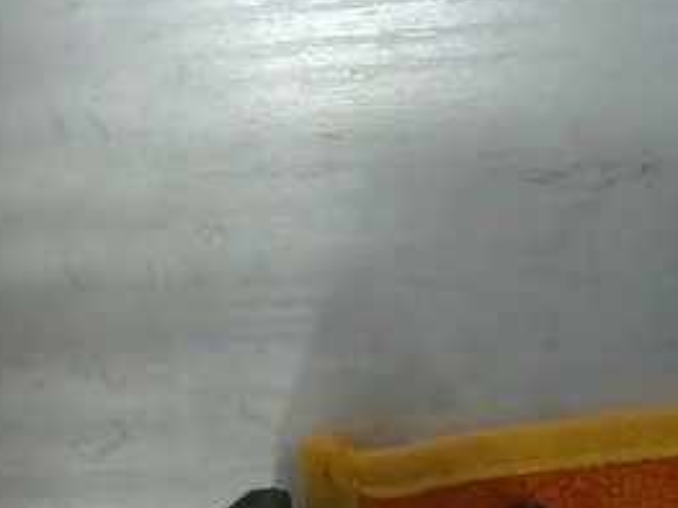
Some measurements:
- range to pixel <217, 264>: 14.3 cm
- point-to-point distance pixel <387, 421>–pixel <336, 83>: 4.8 cm
- pixel <52, 470> depth: 15.9 cm
- pixel <336, 83> camera depth: 13.3 cm
